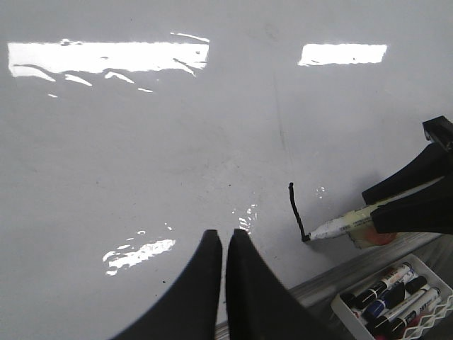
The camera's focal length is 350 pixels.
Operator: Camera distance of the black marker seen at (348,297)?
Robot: 49.1 centimeters or so.
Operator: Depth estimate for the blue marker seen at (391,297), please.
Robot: That's 51.6 centimeters.
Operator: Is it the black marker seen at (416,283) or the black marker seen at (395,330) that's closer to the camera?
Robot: The black marker seen at (395,330), by the look of it.
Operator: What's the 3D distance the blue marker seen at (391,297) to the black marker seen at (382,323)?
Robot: Around 5.3 centimeters, point to point.
